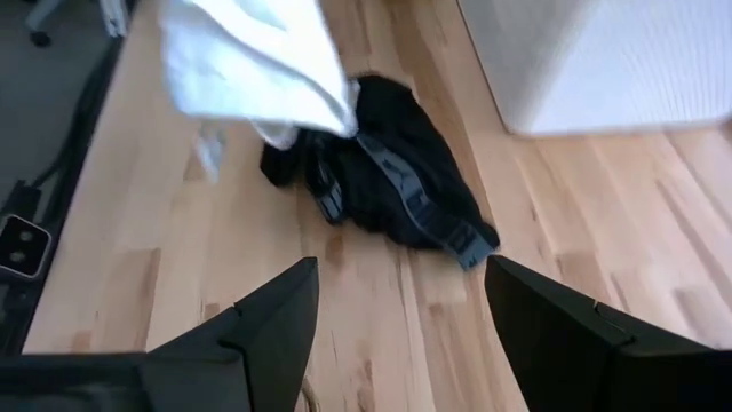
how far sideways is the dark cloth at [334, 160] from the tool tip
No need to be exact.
Close to 4 cm to the left.
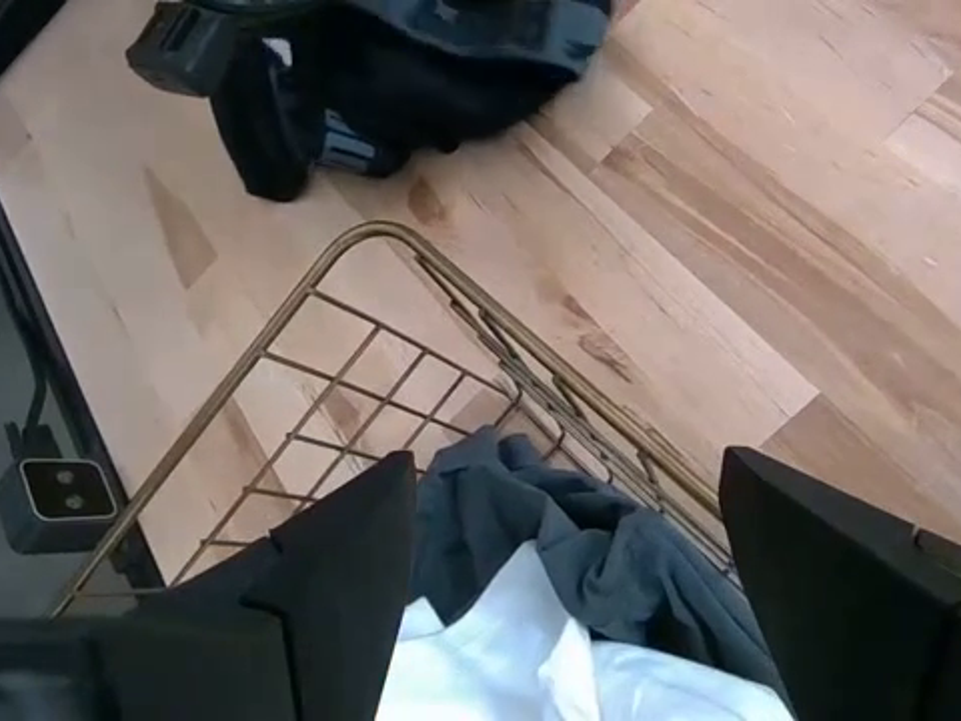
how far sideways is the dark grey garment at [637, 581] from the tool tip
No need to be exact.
Close to 3 cm to the right.
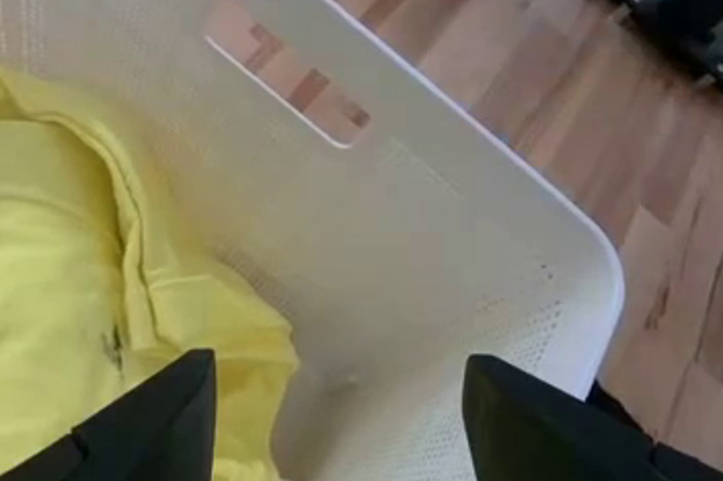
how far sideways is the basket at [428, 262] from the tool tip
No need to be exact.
Close to 5 cm to the right.
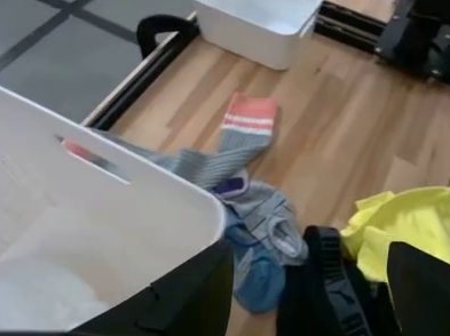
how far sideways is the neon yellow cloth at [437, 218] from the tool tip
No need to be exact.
Close to 19 cm to the right.
